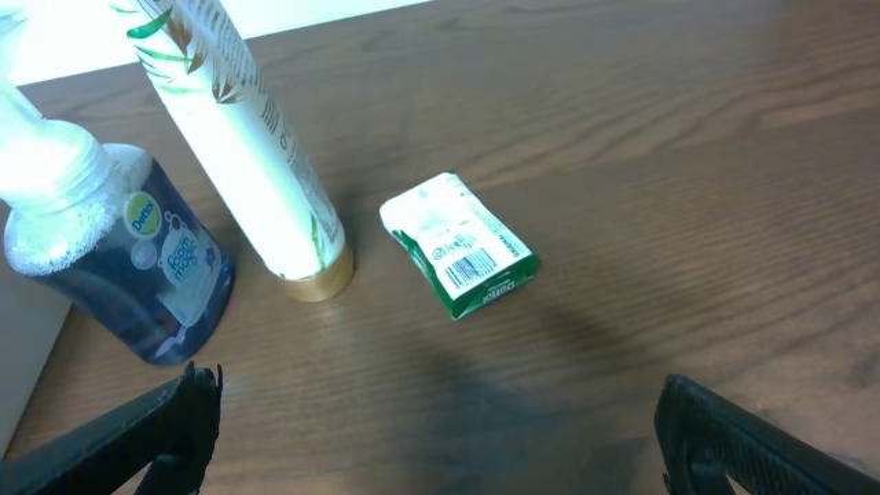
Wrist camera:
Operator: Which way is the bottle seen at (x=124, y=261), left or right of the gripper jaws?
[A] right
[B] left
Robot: B
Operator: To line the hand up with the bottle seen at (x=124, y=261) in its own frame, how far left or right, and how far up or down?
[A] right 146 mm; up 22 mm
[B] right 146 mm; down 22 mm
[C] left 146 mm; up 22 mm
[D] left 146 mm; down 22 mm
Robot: D
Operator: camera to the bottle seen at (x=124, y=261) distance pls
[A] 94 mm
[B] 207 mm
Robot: B
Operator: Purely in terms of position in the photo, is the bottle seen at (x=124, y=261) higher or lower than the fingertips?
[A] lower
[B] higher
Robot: B
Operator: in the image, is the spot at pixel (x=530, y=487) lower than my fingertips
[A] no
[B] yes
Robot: B
